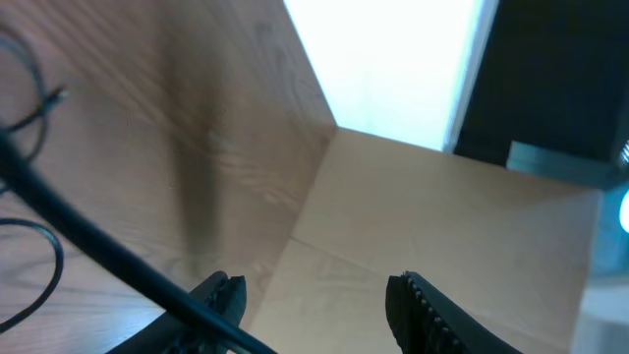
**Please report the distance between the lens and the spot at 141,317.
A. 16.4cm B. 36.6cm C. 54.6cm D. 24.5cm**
C

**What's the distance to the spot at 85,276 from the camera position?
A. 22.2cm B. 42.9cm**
B

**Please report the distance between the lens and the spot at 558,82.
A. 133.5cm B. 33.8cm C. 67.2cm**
C

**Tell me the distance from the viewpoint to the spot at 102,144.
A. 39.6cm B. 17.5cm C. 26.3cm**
A

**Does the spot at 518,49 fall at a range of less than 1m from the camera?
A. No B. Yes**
B

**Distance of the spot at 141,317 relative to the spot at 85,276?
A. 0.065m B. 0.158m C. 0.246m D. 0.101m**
B

